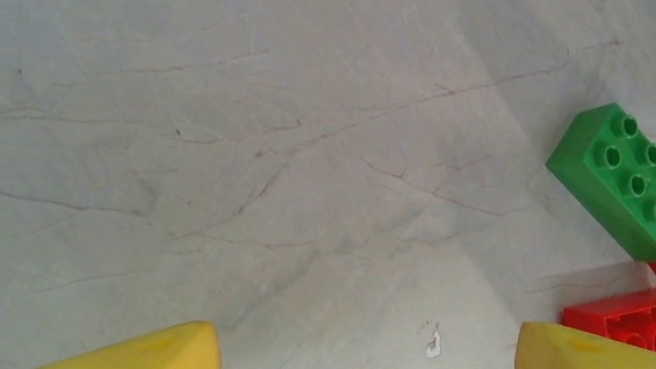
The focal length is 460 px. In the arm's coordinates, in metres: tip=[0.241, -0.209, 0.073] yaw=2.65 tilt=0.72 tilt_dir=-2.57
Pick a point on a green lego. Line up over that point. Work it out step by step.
Green lego: pixel (633, 195)
Spot straight below the gripper: (296, 313)
Offset right in the image ≈ 0.122 m
Offset up in the image ≈ 0.041 m
Image right, in the arm's axes = (cos(yaw), sin(yaw)) = (cos(2.65), sin(2.65)) = (-0.882, 0.472)
Image up, in the arm's axes = (-sin(yaw), cos(yaw)) = (-0.472, -0.882)
Move = offset right * image right + offset up * image up = 0.122 * (-0.882, 0.472) + 0.041 * (-0.472, -0.882) = (-0.127, 0.021) m
Goal = tip + move = (0.241, -0.209) + (-0.127, 0.021) = (0.114, -0.188) m
Length of the move = sqrt((-0.127)^2 + 0.021^2) = 0.129 m
Lined up already (within 0.02 m)? 0.129 >= 0.02, so no
